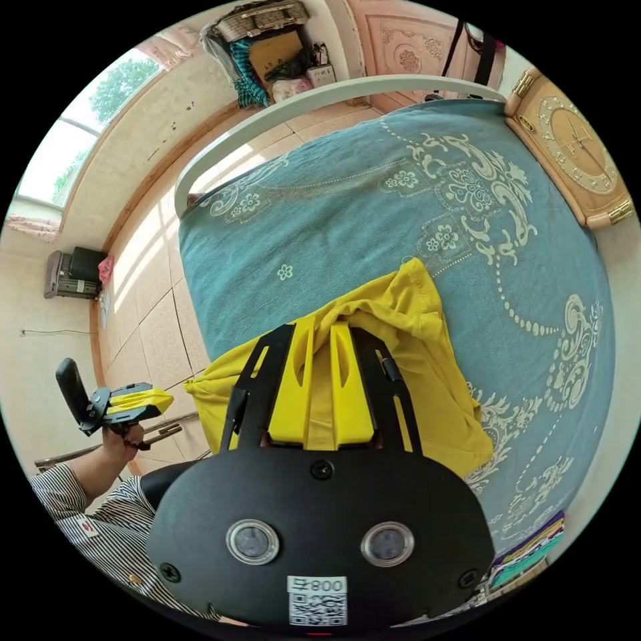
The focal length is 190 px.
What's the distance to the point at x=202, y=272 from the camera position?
Maybe 0.279m.

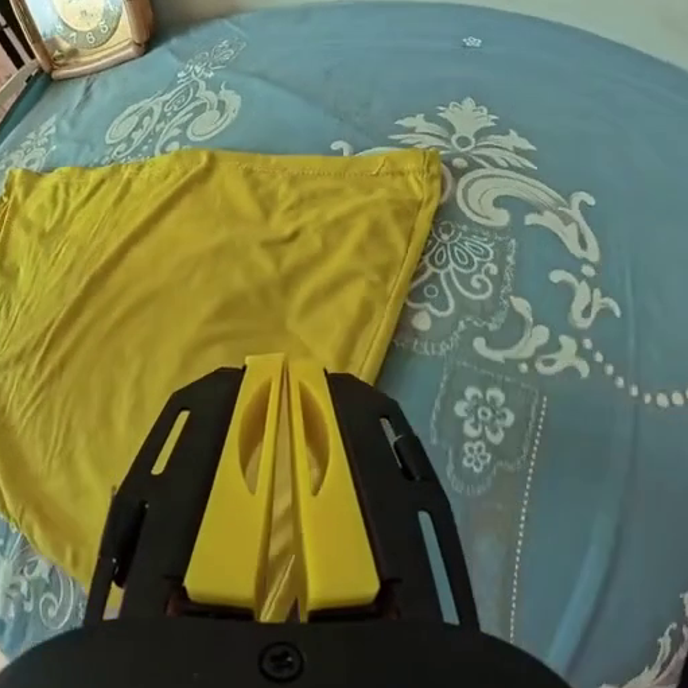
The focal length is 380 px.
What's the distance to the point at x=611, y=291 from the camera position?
Maybe 0.238m.

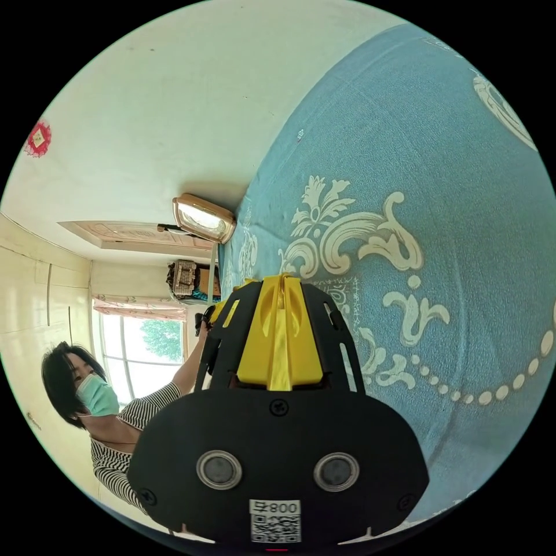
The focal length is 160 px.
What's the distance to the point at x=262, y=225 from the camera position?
Maybe 0.395m.

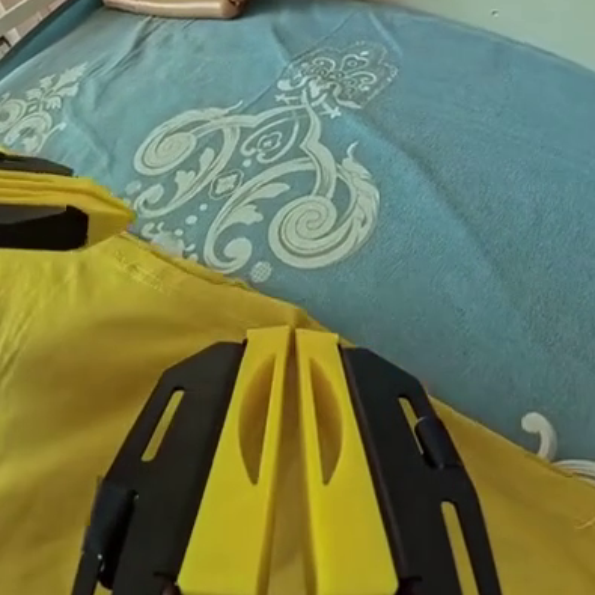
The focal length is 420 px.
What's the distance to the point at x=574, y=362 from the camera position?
Maybe 0.199m.

